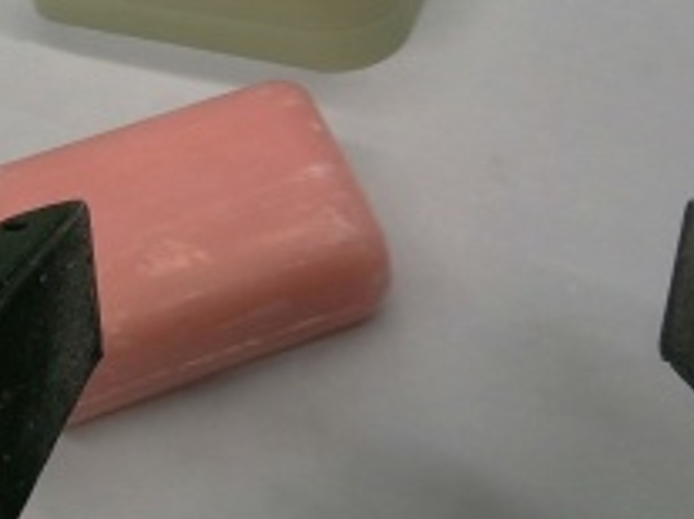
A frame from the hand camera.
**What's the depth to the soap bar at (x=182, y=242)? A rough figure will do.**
approximately 13 cm

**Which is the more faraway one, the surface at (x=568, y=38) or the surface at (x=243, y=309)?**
the surface at (x=568, y=38)

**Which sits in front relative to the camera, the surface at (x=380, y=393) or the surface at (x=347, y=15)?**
the surface at (x=380, y=393)

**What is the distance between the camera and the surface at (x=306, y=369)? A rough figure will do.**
approximately 15 cm

